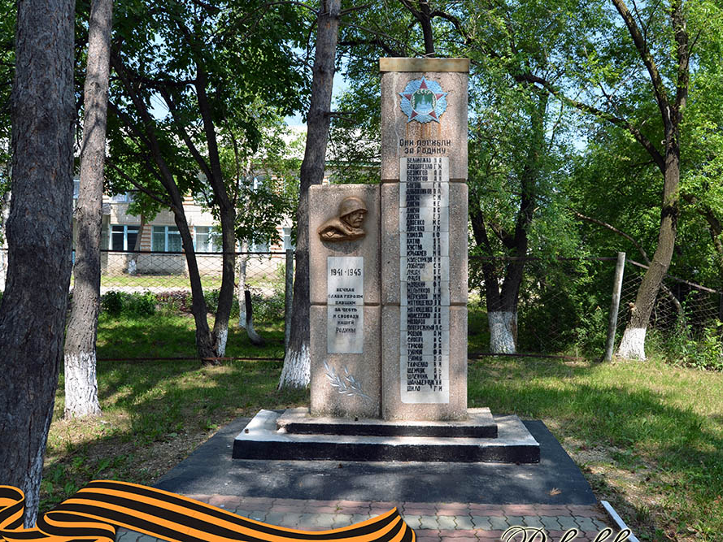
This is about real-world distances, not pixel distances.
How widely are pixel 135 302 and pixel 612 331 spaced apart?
1297 centimetres

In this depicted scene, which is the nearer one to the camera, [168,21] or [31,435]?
[31,435]

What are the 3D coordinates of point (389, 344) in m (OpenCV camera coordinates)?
(0.28, 0.71, 5.85)

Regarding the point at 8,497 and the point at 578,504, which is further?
the point at 578,504

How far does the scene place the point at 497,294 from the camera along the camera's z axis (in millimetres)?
13004

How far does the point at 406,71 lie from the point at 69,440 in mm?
4868

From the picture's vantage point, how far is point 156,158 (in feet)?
34.2

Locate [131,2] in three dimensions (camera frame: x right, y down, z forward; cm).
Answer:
(-327, -382, 869)

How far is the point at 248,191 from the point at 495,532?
10.3 metres

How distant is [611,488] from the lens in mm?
4711

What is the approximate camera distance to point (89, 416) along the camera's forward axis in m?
6.74

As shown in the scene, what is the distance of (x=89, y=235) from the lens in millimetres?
6641

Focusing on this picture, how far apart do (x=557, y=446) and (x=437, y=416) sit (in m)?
1.15

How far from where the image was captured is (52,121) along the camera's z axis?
3340 millimetres

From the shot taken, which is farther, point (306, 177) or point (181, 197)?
point (181, 197)

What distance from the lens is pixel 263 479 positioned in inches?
191

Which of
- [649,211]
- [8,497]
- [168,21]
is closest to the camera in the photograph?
[8,497]

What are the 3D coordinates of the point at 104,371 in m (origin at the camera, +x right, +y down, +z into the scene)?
(-4.22, 1.66, 10.06)

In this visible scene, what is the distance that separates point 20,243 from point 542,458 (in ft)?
14.3

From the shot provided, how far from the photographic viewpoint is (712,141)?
10430mm

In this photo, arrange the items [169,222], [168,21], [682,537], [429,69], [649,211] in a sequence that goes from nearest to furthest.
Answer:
[682,537] < [429,69] < [168,21] < [649,211] < [169,222]

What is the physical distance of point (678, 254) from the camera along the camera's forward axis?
41.7 ft

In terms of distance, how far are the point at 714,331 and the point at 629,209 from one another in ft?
11.1
